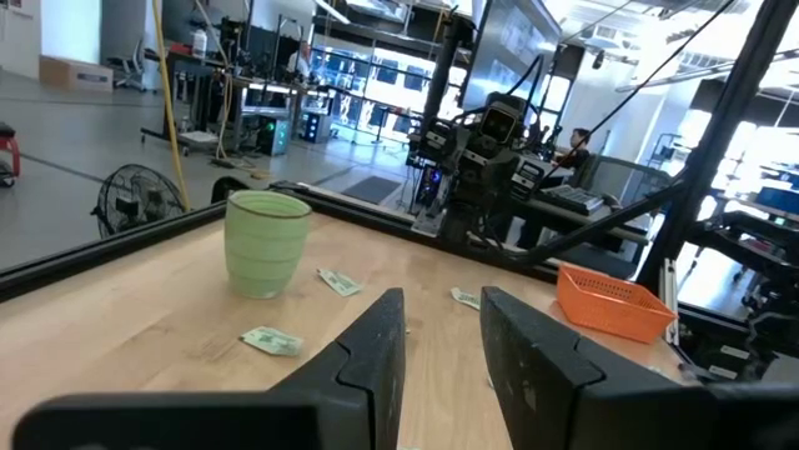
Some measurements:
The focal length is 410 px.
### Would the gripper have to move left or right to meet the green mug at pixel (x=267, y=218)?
left

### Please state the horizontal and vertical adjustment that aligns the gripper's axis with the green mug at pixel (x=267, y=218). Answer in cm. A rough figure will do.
15 cm to the left and 7 cm down

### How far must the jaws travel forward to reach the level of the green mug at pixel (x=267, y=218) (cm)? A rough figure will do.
29 cm

